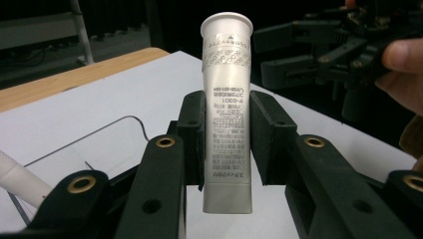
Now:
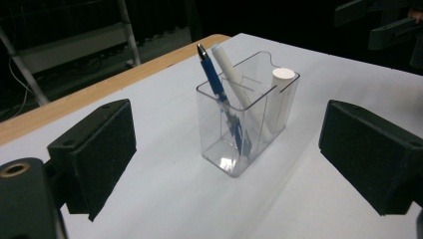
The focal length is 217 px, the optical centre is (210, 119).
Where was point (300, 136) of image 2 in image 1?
out of view
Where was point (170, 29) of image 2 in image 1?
[135, 26]
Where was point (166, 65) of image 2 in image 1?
[63, 86]
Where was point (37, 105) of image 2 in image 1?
out of view
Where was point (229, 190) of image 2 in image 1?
out of view
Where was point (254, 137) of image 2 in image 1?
out of view
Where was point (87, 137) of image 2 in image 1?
on the gripper
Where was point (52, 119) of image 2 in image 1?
out of view
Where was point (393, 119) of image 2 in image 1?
hidden
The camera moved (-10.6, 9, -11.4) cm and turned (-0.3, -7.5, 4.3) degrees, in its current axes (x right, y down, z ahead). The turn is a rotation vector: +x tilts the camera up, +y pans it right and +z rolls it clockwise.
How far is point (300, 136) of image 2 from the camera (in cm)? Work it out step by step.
Same point in image 1: out of view, so can't triangulate
Depth ~ 30.5 cm
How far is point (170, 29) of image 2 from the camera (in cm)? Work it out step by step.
Same point in image 1: (135, 26)
Lens distortion: small
With the camera's turn undone = (135, 26) rotated by (0.3, 7.5, -4.3) degrees = (159, 33)
Shift in x = 159 - 170 = -11 px
Pixels from centre = 159 - 210 = -51 px
Depth = (focal length * move right - pixels from centre * move ahead) / shift = (217 * (-10.6) - (-51) * (-11.4)) / (-11) = (-2300.2 - 581.4) / (-11) = -2881.6 / (-11) = 262.0 cm
